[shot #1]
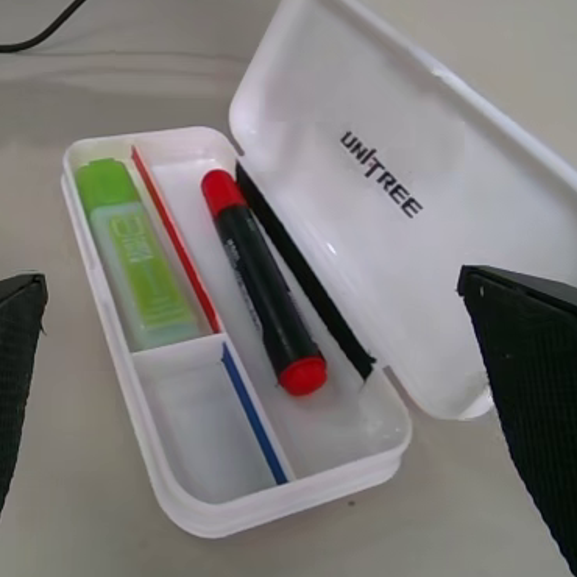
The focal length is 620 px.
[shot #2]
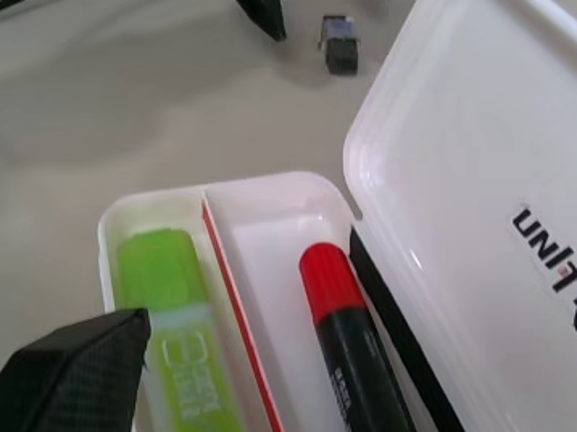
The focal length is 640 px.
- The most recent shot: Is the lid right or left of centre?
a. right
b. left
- b
